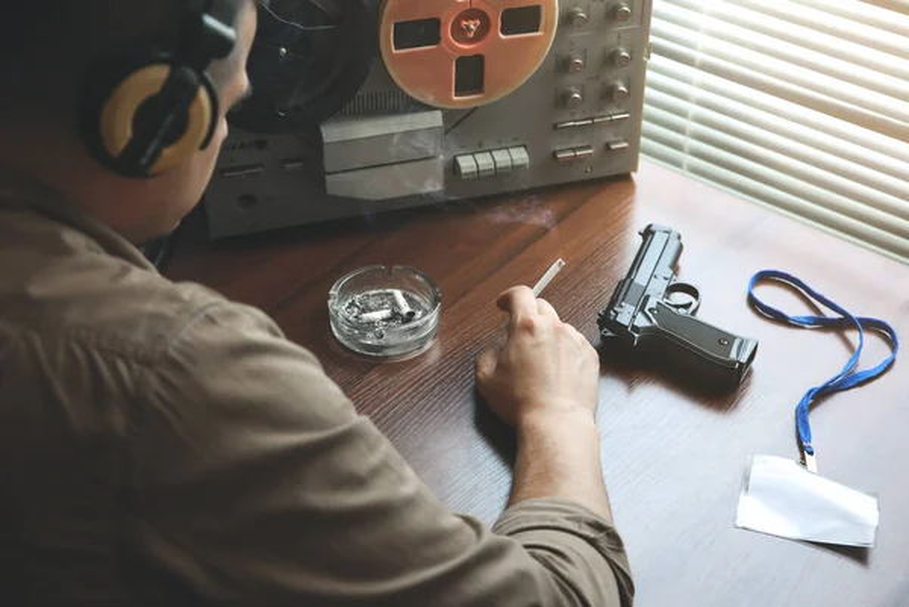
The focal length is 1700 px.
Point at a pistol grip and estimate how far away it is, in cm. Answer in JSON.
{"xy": [700, 344], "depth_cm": 150.5}
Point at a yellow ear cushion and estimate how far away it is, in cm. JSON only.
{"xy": [129, 109], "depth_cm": 115.4}
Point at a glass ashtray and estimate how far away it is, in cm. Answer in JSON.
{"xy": [385, 312], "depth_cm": 157.1}
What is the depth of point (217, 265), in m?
1.65
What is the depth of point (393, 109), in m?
1.62
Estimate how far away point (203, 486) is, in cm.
111.0
